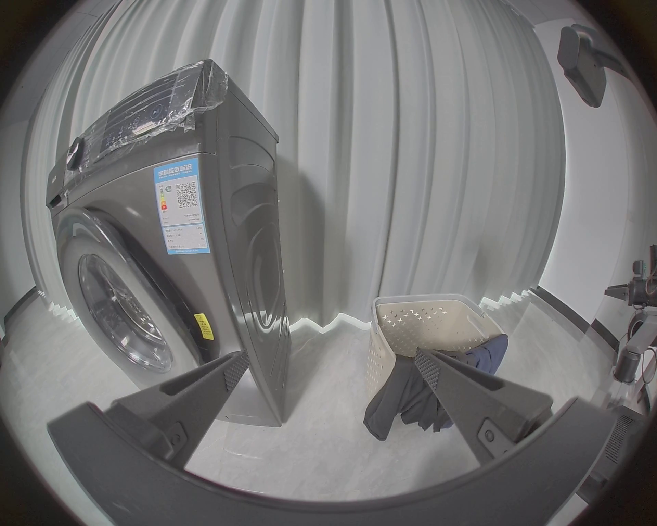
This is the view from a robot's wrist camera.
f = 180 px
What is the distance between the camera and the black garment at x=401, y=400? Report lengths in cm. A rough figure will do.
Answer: Approximately 32 centimetres.
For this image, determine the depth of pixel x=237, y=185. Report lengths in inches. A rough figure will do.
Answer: Approximately 9 inches.
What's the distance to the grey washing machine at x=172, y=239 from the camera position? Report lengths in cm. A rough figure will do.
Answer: Approximately 18 centimetres.
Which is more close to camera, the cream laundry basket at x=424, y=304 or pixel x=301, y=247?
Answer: The cream laundry basket at x=424, y=304.
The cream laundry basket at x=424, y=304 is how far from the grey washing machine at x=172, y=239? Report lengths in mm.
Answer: Approximately 674 millimetres.
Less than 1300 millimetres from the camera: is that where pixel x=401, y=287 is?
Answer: Yes.
